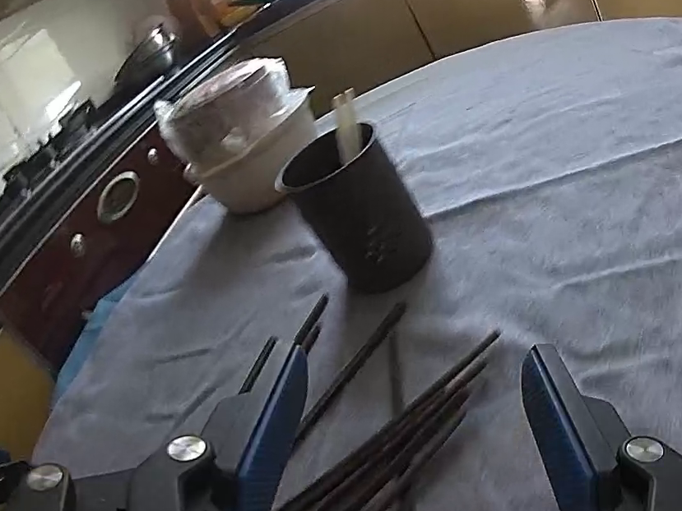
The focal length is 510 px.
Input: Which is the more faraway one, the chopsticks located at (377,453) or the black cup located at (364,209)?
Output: black cup
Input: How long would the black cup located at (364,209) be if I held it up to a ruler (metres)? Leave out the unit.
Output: 0.126
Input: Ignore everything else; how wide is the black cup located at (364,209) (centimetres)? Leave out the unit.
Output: 7.1
